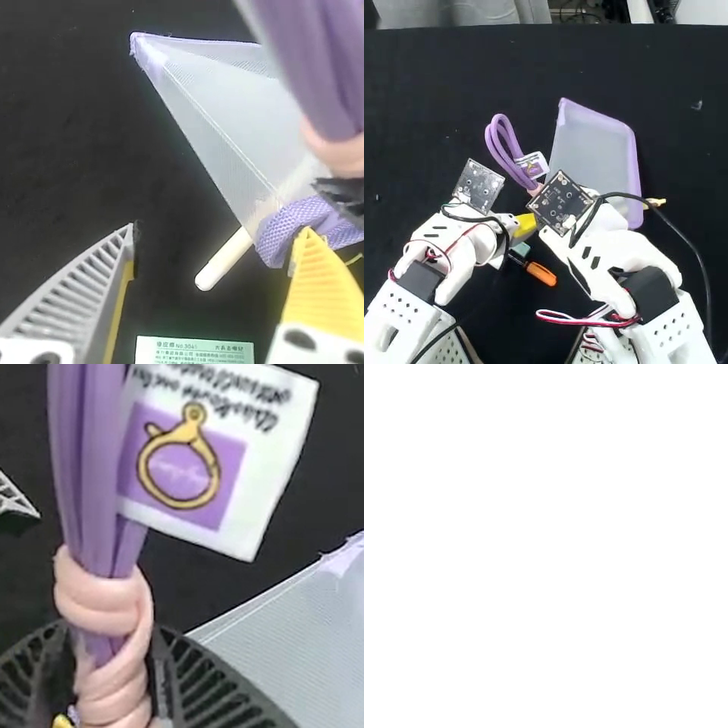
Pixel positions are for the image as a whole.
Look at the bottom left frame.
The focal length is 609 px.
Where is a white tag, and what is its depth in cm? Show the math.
Pixel: (209, 433)
Endpoints: (124, 418), (290, 474)
Apparent size = sqrt((290 - 124)^2 + (474 - 418)^2) = 175 px
Physical size: about 2.8 cm
Distance = focal length * physical size / apparent size = 609 * 2.8 / 175 = 9.7 cm
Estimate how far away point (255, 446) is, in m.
0.094
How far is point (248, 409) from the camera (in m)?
0.093
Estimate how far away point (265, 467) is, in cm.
9.5
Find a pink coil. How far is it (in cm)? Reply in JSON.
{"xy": [116, 721], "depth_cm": 12.0}
